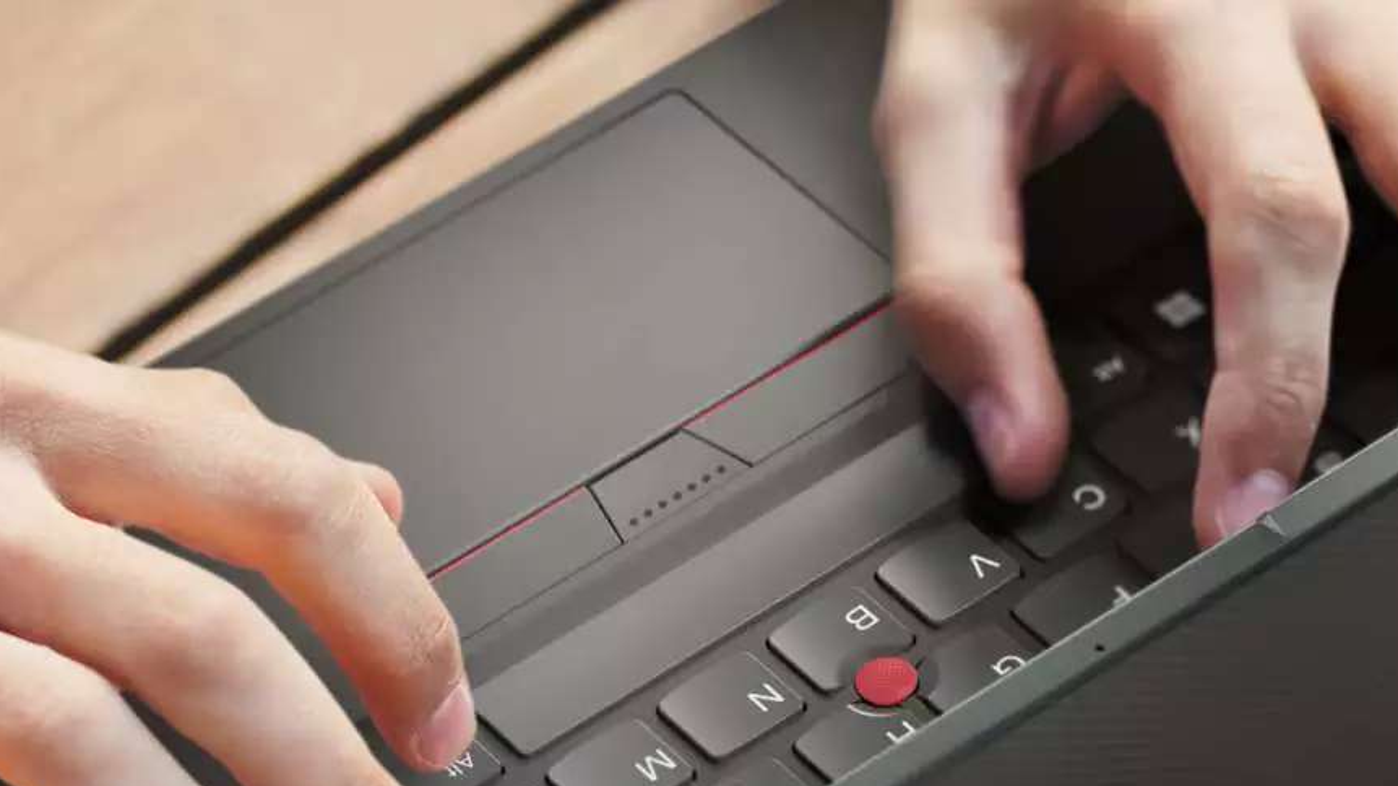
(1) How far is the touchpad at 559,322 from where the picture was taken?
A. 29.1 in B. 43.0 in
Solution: A
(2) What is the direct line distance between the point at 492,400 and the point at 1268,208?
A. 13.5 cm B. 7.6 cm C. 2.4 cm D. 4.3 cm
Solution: A
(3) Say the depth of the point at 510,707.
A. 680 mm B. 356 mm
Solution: A
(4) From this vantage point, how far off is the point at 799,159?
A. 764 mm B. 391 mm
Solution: A
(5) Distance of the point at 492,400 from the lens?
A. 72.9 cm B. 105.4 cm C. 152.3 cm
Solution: A
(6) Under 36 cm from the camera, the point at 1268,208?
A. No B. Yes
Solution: A
